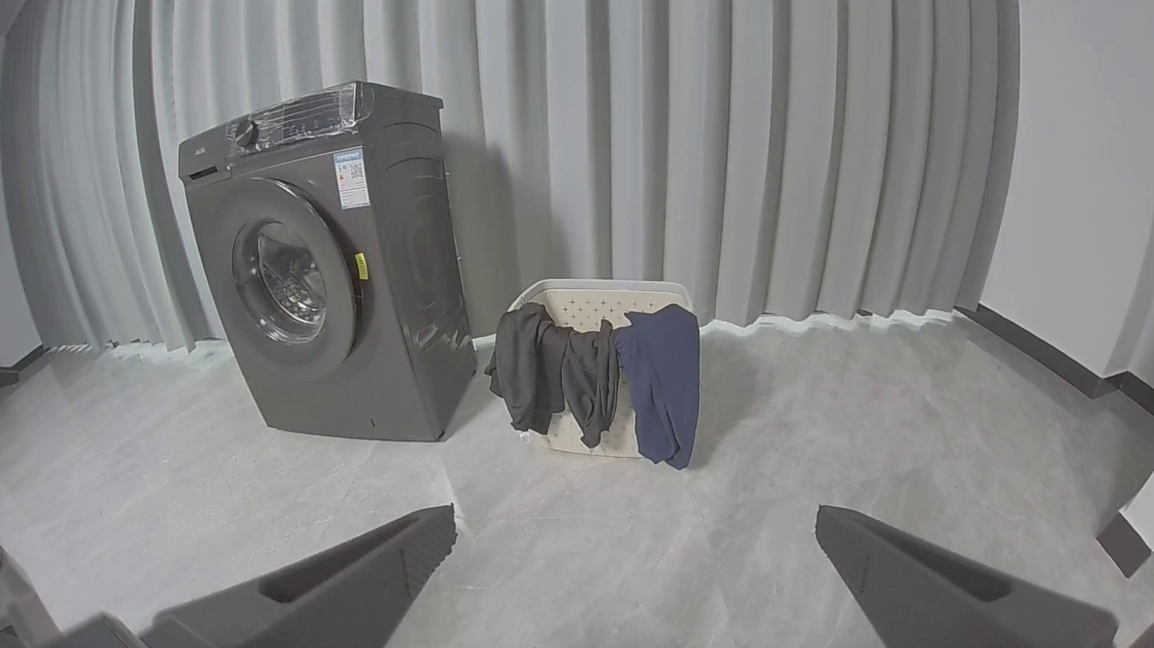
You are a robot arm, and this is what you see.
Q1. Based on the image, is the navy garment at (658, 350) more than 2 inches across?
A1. Yes

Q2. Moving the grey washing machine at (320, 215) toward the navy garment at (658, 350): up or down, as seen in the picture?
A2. down

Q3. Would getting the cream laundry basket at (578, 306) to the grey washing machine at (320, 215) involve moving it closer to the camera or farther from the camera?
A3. closer

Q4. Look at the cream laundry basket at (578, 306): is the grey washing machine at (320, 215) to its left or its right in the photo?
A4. left

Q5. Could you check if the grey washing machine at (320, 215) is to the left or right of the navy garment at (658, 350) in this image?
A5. left

